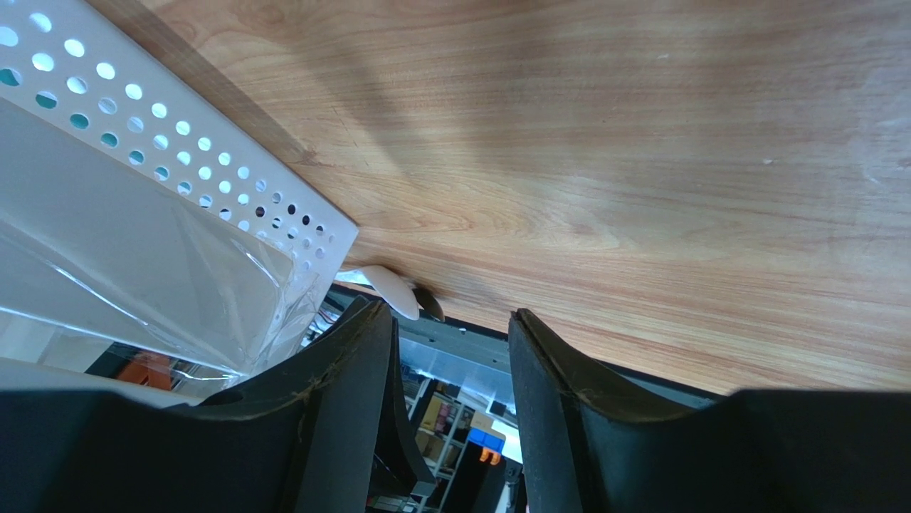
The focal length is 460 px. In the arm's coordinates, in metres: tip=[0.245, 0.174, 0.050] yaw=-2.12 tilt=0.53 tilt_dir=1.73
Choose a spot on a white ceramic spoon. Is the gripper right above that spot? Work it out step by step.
White ceramic spoon: at (374, 276)
Spot straight below the gripper: (491, 209)
Offset right in the image ≈ -0.065 m
Offset up in the image ≈ -0.126 m
Image right, in the arm's axes = (cos(yaw), sin(yaw)) = (cos(-2.12), sin(-2.12)) = (-0.522, -0.853)
Image up, in the arm's axes = (-sin(yaw), cos(yaw)) = (0.853, -0.522)
Move = offset right × image right + offset up × image up = -0.065 × (-0.522, -0.853) + (-0.126) × (0.853, -0.522) = (-0.074, 0.121) m
New position = tip + move = (0.245, 0.174) + (-0.074, 0.121) = (0.171, 0.295) m
Distance to move = √((-0.074)² + 0.121²) = 0.142 m
Lined up (within 0.02 m)? 0.142 ≥ 0.02, so no
